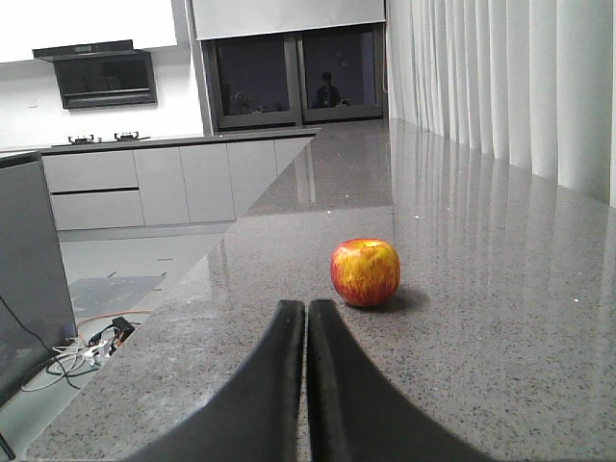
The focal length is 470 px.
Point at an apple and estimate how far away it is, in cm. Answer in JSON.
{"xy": [365, 272], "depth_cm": 46.6}
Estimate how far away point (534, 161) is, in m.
1.150
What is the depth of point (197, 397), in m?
0.362
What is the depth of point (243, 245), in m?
0.758
